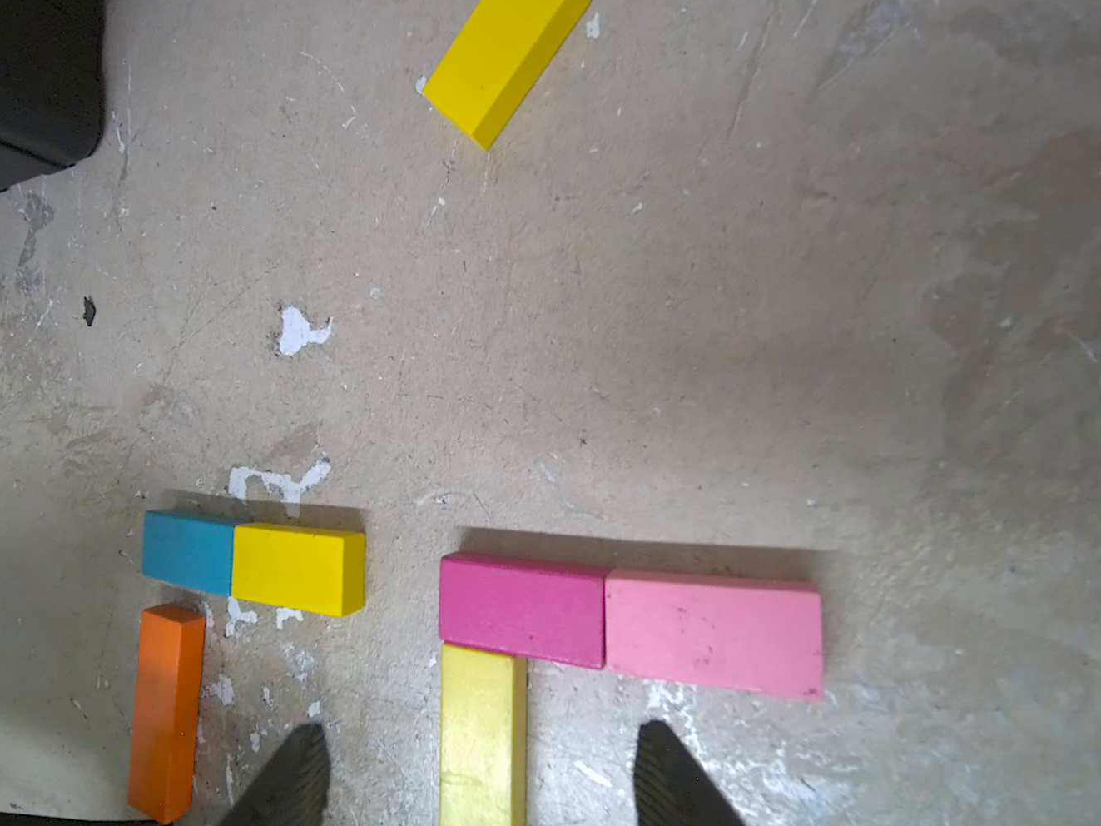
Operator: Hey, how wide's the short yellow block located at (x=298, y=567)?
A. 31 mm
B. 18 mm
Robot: A.
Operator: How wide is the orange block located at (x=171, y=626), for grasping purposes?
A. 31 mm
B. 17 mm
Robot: A.
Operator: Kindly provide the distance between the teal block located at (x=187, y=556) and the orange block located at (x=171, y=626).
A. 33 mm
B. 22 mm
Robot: A.
